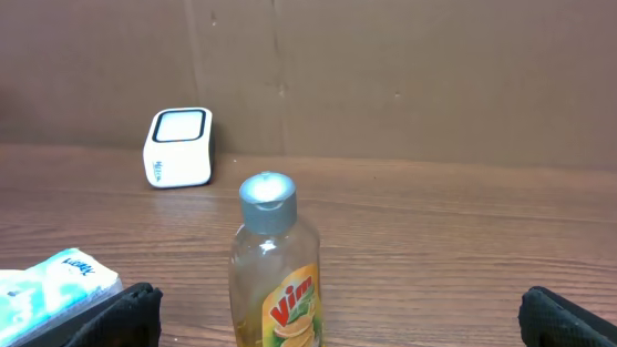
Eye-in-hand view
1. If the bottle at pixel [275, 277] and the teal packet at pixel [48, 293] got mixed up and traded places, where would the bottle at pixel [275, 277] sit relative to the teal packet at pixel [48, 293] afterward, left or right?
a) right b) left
b)
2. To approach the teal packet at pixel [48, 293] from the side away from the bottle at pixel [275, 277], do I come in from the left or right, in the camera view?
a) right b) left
b)
